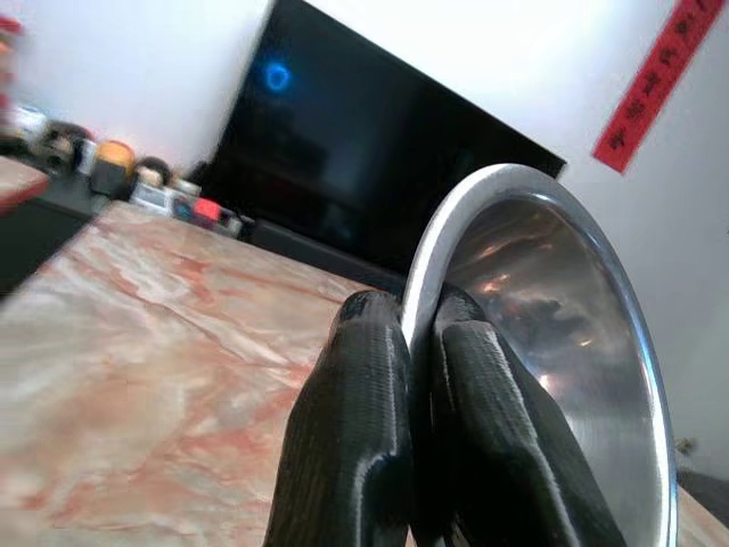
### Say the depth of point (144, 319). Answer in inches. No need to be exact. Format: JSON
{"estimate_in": 18}

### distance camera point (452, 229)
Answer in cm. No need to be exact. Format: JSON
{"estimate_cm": 10}

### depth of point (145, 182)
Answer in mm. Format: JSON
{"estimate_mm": 1275}

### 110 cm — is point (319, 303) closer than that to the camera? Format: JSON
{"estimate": true}

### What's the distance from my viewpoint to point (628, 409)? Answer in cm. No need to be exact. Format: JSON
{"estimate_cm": 17}

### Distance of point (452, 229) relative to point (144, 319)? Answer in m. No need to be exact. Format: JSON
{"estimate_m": 0.43}

